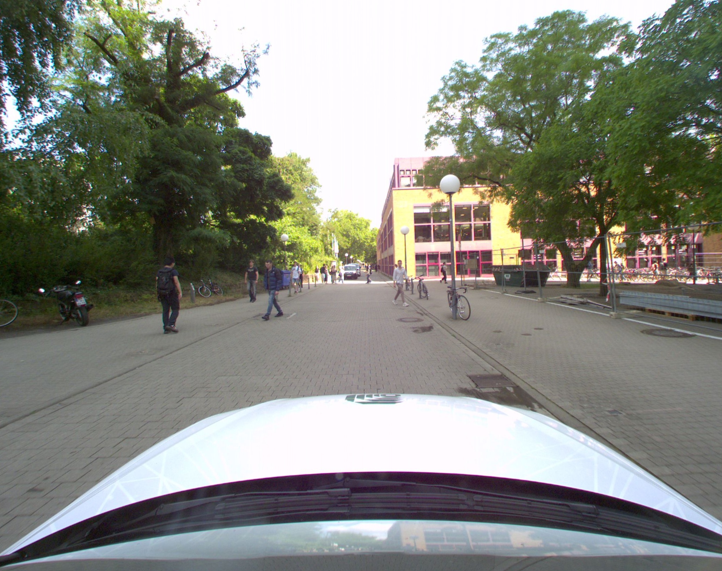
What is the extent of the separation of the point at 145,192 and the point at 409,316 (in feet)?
39.4

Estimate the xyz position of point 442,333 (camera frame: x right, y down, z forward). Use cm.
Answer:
(188, 108, 782)

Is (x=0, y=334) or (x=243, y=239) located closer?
(x=0, y=334)

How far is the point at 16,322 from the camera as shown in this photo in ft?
29.2

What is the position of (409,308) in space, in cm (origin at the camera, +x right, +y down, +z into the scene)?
(184, 83, 1275)

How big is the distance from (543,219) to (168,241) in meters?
15.8

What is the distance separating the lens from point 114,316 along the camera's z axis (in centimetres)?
1099

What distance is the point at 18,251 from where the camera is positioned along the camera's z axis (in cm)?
1052

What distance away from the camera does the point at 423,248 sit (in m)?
34.0

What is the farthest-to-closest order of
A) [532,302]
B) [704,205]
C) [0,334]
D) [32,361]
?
[532,302], [0,334], [704,205], [32,361]

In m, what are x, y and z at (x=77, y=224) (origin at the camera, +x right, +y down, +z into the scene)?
(-8.29, -1.78, 10.11)

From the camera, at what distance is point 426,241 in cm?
3659

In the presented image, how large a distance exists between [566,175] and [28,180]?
521 inches

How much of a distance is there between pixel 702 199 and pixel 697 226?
1.49 m

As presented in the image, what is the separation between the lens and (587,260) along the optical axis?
64.8ft

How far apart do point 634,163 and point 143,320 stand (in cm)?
1326

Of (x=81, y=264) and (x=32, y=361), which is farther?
(x=81, y=264)

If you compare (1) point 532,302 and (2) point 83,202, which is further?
(1) point 532,302

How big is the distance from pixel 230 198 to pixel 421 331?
15.1 m

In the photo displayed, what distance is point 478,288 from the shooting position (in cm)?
1864

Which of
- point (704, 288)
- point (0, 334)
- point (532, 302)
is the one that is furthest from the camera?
point (704, 288)

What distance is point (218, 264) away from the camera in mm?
20802

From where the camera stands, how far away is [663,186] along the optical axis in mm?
7088
